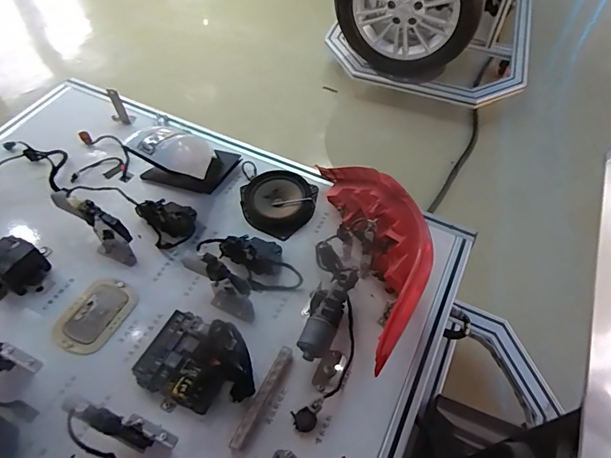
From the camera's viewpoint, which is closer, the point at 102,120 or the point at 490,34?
the point at 102,120

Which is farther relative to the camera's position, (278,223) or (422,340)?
(278,223)

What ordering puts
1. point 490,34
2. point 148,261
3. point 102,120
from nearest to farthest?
point 148,261 < point 102,120 < point 490,34

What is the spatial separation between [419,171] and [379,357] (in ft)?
3.88

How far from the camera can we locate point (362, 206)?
2.916ft

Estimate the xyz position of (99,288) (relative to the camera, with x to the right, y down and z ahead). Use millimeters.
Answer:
(-430, 125, 931)

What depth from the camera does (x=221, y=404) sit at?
799 millimetres

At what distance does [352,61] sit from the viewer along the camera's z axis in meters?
1.95

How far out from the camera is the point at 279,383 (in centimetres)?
80.8

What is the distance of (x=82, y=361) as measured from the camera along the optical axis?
2.768ft

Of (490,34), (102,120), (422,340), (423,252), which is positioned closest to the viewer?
(423,252)

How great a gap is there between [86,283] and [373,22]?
144.3 cm

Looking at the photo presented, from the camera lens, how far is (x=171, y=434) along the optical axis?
0.76m

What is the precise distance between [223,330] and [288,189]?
397mm

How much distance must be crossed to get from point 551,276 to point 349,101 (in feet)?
3.78

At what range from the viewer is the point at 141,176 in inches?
42.99

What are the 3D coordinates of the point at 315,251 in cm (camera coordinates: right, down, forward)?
(2.5, 5.0, 96.2)

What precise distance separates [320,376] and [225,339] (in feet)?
0.63

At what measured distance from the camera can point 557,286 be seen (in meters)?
1.29

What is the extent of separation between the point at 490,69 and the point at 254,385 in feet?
6.54

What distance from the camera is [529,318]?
1296mm

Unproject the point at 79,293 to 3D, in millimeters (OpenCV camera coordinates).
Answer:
(-469, 135, 925)

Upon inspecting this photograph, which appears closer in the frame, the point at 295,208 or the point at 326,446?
the point at 326,446
